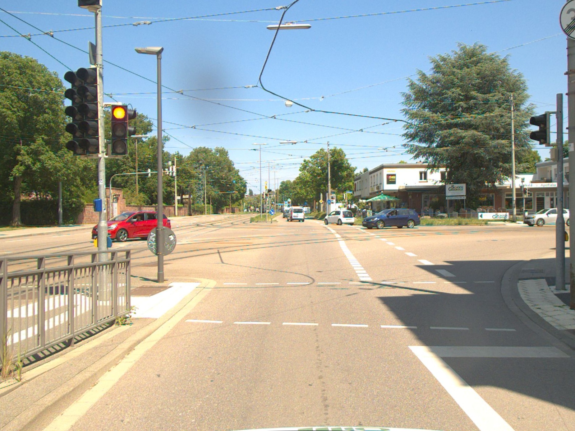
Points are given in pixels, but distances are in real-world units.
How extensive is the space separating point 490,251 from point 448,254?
1901 mm

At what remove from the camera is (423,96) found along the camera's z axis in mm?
64930

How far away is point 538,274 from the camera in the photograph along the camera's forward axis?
12.7 metres

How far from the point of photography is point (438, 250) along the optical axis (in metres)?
20.7

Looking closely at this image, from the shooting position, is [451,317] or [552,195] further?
[552,195]

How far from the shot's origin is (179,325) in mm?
7763

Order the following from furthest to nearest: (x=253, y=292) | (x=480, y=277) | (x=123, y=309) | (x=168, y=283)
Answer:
(x=480, y=277) → (x=168, y=283) → (x=253, y=292) → (x=123, y=309)

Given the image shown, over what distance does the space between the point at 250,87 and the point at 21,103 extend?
111 ft

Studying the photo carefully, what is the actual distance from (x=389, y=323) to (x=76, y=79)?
6.33 meters

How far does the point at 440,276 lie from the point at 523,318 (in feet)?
15.7

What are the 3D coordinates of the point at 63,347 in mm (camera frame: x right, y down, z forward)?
(-2365, 1326, 6247)

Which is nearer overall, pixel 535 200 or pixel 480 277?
pixel 480 277

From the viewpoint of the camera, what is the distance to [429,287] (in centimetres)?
1134

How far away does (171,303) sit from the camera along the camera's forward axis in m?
9.64

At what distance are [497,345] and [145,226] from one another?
25.1 m

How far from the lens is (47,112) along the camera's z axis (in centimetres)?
4964

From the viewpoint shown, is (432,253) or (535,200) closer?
(432,253)

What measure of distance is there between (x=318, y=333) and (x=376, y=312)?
1.66m

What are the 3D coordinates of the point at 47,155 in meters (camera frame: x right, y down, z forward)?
(-20.47, -4.87, 50.46)

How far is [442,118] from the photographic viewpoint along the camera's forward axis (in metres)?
61.0

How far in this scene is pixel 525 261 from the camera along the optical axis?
1630 cm

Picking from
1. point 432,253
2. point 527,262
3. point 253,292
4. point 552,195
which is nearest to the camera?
point 253,292

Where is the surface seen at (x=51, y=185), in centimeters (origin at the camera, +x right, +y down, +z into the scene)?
(-2337, -285, 5854)
